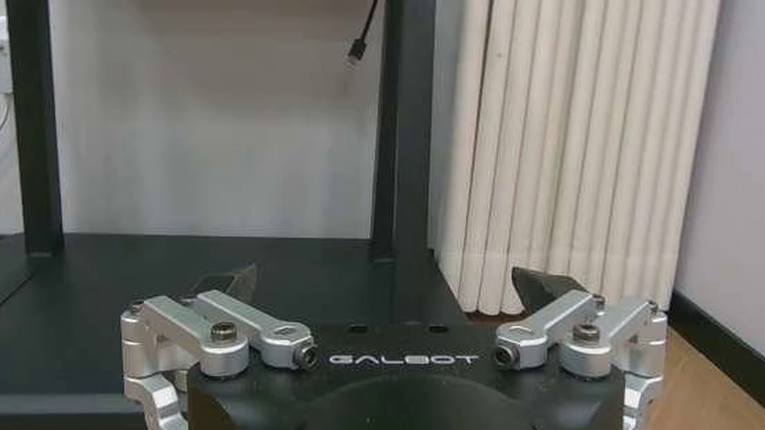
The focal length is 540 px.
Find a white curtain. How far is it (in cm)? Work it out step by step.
Pixel: (587, 53)
Endpoints: (459, 50), (707, 75)
Size in pixels = √((707 - 459)² + (75 - 50)²) = 249 px
Physical size ≈ 37.2 cm
Distance = focal length · physical size / size in pixels = 540 · 37.2 / 249 = 80.7 cm
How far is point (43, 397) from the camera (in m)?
0.530
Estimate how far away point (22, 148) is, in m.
0.775
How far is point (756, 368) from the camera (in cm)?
72.8
